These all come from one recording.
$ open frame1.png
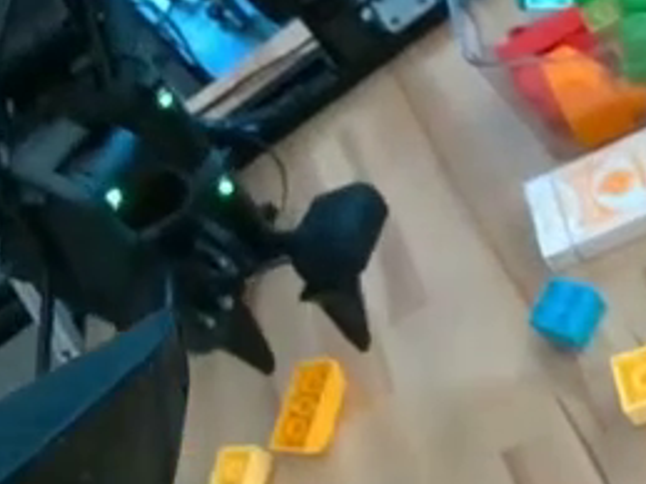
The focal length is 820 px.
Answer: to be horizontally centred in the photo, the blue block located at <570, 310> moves left.
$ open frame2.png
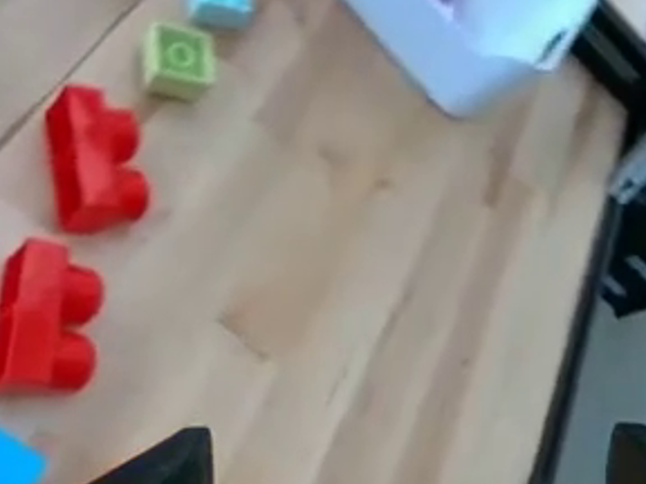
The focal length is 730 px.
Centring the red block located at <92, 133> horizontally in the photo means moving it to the right.
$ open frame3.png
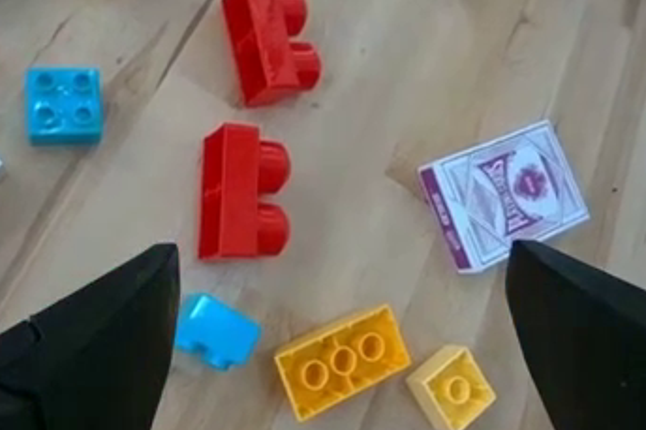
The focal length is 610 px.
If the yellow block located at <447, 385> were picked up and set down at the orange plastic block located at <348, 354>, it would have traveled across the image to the left.
